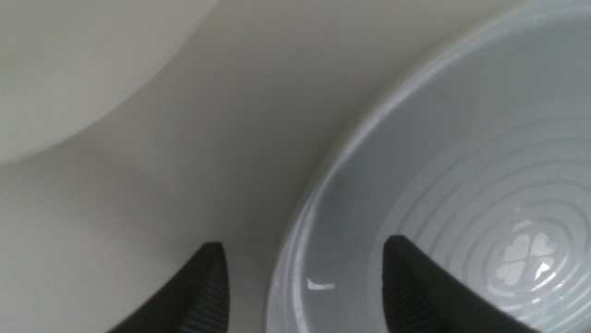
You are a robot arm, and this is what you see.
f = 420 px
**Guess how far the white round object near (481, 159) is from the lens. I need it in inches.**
Around 5 inches.

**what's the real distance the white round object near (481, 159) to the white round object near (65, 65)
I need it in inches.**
Around 4 inches.

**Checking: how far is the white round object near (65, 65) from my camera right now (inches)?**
Around 4 inches.

